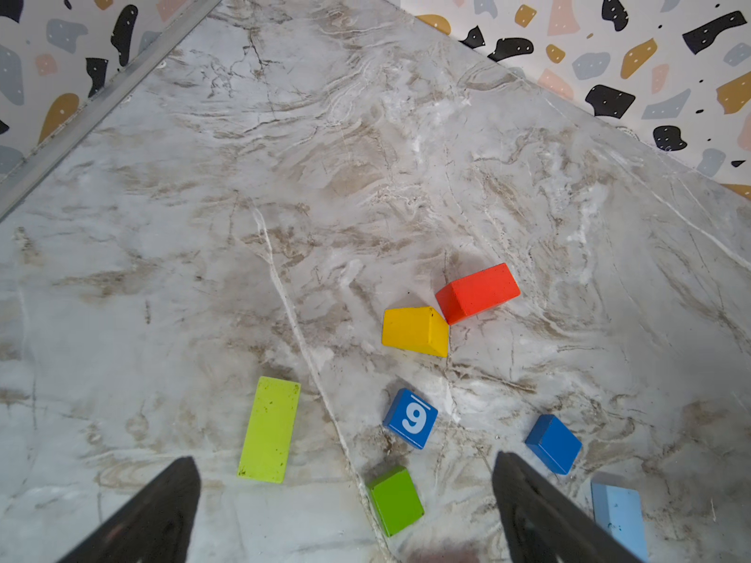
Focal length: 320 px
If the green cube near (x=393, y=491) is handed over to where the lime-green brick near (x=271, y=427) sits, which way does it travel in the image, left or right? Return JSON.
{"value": "left"}
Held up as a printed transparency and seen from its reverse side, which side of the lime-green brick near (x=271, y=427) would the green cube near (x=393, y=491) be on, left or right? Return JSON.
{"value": "left"}
